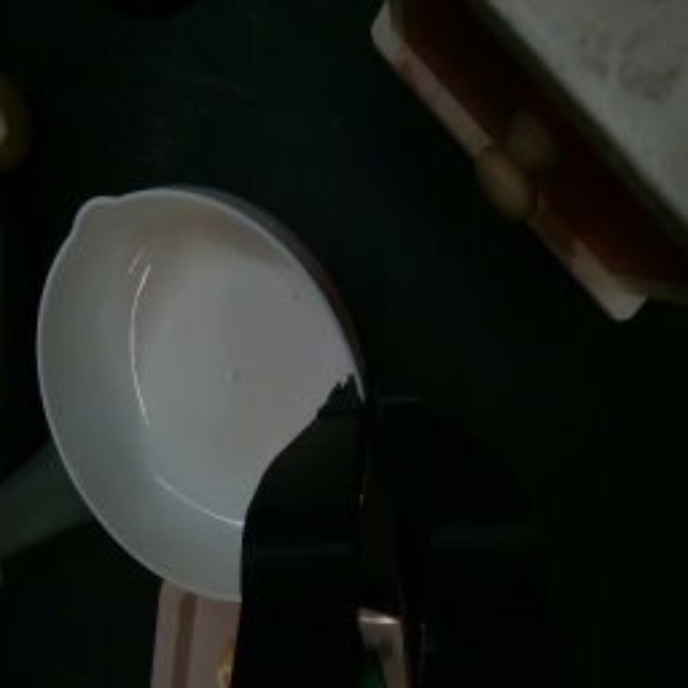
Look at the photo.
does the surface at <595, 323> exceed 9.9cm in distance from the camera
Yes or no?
yes

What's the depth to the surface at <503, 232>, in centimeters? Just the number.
20.4

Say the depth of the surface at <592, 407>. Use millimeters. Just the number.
207

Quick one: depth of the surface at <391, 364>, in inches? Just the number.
8.7

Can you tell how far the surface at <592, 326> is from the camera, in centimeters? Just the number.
20.2

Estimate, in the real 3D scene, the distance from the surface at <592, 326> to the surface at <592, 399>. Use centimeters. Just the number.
2.7

